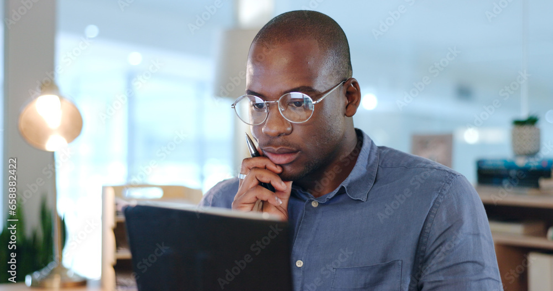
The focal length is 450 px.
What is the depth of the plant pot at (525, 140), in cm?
260.7
